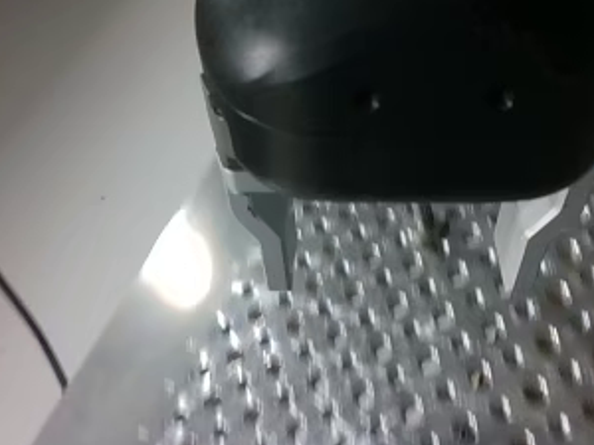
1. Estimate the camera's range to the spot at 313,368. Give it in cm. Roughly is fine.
Around 24 centimetres.
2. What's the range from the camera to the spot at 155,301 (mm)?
Roughly 288 millimetres.
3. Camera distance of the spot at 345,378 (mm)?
232 millimetres or so.
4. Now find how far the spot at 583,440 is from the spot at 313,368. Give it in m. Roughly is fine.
~0.10 metres
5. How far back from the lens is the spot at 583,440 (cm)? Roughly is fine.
The camera is 19 centimetres from the spot at 583,440.
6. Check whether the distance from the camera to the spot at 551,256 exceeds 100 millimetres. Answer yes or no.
Yes.
